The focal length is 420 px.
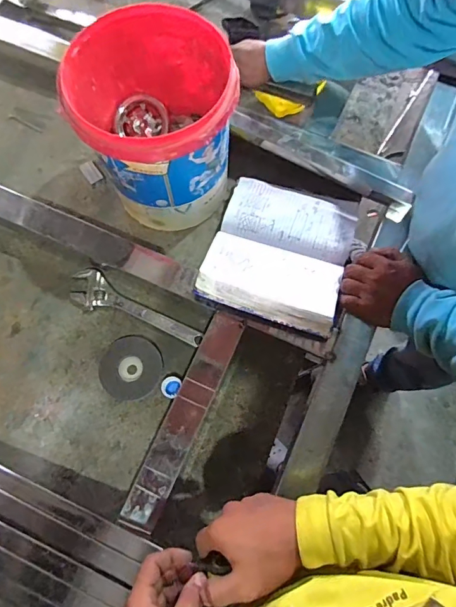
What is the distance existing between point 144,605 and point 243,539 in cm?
11.5

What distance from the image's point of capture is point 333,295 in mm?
640

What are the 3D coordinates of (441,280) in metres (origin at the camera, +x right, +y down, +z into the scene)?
(0.311, -0.033, 0.615)

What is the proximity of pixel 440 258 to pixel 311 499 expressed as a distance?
15.00 inches

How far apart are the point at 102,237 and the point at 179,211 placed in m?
0.128

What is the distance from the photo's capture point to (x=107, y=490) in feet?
1.996

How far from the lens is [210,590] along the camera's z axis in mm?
389

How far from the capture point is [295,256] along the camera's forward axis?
2.219 ft

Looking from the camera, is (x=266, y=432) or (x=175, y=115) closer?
(x=266, y=432)

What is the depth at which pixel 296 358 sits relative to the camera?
66.8 centimetres

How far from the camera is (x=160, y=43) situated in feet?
2.013

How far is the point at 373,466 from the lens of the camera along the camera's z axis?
132.3 centimetres

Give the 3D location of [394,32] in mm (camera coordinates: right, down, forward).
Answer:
(237, -385, 611)

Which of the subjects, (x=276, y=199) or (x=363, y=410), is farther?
(x=363, y=410)

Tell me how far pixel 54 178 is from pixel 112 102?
0.609 feet

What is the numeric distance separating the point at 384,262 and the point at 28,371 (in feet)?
1.869

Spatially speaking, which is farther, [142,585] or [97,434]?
[97,434]

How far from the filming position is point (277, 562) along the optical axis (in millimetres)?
385

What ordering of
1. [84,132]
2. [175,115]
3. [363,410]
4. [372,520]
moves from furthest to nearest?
1. [363,410]
2. [175,115]
3. [84,132]
4. [372,520]

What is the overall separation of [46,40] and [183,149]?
0.536m

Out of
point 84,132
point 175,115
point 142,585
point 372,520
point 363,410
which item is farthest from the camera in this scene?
point 363,410

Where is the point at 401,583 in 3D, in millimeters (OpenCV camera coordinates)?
(145, 235, 346)

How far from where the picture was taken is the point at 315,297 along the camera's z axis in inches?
25.06
